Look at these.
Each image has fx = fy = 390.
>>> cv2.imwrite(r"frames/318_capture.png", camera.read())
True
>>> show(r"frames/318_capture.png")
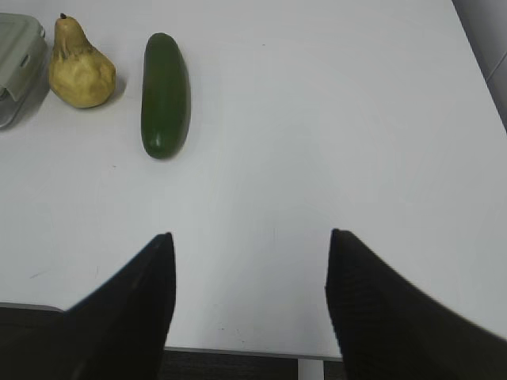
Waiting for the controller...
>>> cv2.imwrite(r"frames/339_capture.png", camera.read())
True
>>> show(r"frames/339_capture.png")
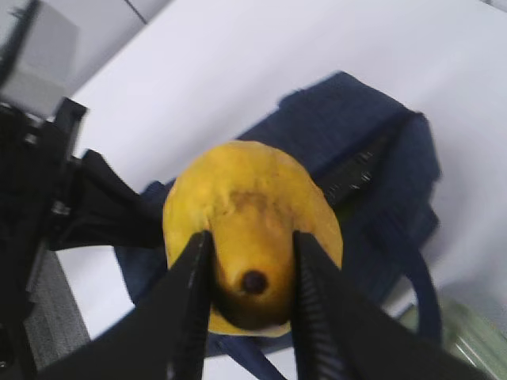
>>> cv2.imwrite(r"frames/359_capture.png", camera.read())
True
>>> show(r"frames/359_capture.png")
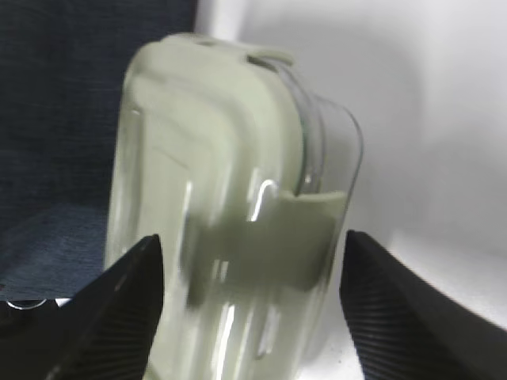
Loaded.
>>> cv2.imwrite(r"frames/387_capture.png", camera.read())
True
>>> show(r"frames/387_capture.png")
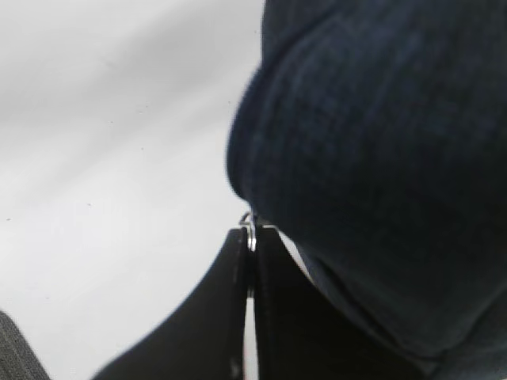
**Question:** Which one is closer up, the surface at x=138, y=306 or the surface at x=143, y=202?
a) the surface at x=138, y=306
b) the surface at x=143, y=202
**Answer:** a

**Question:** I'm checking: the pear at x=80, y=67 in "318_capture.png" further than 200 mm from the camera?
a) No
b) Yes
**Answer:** b

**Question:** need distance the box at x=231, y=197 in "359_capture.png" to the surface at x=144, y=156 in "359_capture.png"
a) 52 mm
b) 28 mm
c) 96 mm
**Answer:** a

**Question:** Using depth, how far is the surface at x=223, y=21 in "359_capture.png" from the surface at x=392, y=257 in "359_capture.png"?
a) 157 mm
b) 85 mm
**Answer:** a

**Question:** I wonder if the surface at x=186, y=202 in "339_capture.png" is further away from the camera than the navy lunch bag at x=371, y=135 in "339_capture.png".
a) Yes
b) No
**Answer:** b

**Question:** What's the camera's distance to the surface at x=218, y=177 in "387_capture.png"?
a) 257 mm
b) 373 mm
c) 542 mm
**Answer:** a

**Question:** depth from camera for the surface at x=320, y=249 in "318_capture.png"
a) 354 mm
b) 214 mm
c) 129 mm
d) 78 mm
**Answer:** a

